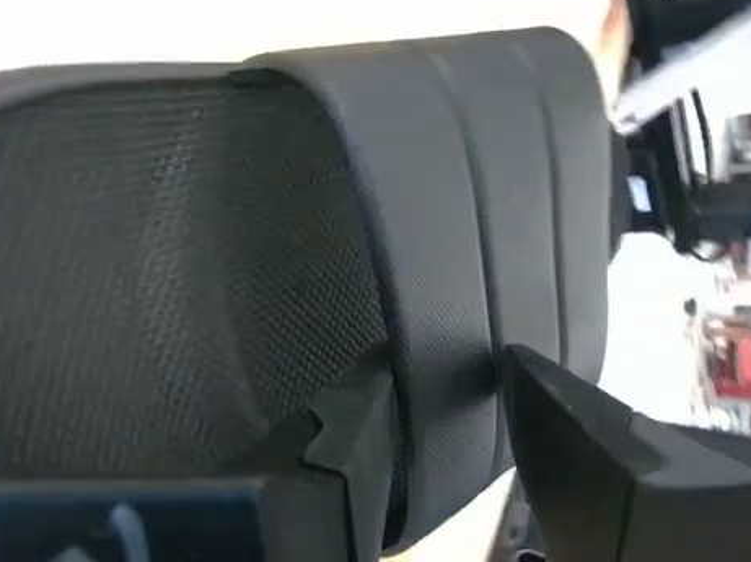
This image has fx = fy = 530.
Operator: Say whether the dark sandal at pixel column 416, row 220 is less than 2.7in from the pincer tips.
Robot: yes
